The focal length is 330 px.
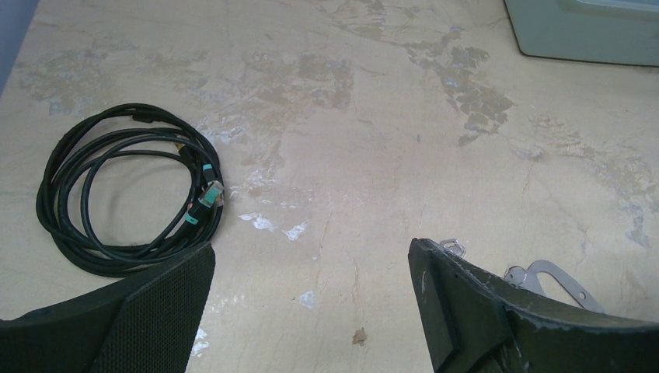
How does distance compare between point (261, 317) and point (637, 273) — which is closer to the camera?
point (261, 317)

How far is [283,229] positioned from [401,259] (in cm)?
13.2

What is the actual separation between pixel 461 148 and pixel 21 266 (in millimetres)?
486

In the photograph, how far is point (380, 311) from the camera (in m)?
0.34

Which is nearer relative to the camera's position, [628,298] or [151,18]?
[628,298]

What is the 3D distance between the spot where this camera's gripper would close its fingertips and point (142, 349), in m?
0.08

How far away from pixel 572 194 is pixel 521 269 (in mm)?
134

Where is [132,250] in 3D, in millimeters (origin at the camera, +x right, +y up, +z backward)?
(-190, -57, -310)

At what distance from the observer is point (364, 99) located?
0.43 m

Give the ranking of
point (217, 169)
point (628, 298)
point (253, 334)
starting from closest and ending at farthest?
point (253, 334)
point (217, 169)
point (628, 298)

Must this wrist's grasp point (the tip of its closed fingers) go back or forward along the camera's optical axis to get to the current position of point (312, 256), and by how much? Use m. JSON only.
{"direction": "forward", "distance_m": 0.202}

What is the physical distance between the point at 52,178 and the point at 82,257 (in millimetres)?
90

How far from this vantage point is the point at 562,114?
1.536ft

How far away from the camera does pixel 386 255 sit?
14.22 inches

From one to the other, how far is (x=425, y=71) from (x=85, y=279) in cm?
46.3

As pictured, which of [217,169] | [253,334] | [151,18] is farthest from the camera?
[151,18]

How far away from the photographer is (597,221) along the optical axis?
413mm

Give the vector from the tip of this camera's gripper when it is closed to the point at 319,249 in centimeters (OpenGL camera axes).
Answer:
(-0.9, -4.0, -20.6)

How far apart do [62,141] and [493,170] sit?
1.590ft

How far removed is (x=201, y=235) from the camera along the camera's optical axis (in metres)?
0.33

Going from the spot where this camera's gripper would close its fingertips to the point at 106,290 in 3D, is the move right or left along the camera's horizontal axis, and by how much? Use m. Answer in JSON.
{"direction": "left", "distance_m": 0.051}

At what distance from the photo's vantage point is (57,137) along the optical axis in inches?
14.08

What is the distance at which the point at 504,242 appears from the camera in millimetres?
386

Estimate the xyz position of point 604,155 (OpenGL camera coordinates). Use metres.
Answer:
(0.371, 0.047, -0.453)

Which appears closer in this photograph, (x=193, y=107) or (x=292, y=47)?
(x=193, y=107)

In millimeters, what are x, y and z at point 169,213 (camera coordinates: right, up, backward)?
(-172, -25, -345)

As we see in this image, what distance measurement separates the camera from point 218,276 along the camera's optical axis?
1.084ft
